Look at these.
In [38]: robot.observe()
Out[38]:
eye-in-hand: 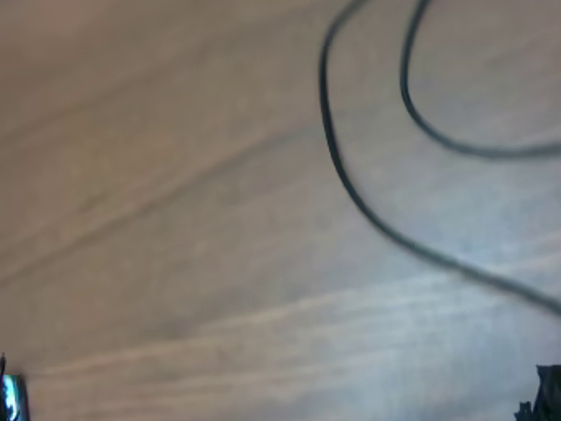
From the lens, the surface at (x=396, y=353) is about 31.2 centimeters away.
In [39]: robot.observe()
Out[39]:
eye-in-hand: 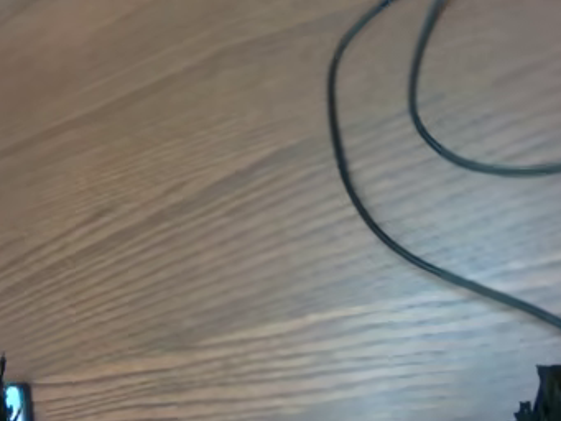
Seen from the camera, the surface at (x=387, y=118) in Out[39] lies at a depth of 35.6 centimeters.
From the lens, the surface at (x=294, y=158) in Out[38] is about 36.6 centimeters away.
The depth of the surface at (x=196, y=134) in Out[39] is 41.1 centimeters.
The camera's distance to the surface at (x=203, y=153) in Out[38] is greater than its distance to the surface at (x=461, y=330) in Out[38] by 9.3 centimeters.
